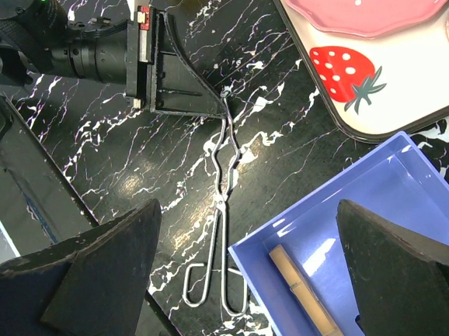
- In a Ken Burns effect going from the silvery forceps at (220, 202) to the tan wooden clamp at (304, 288), does the view drift right or left?
- Right.
- Turn this picture through a half turn: is the tan wooden clamp at (304, 288) then on the right or left of it?
- Left.
- Right or left: which direction should I push the blue bin at (404, 179) to close its gap with the photo's centre line?
- Left.
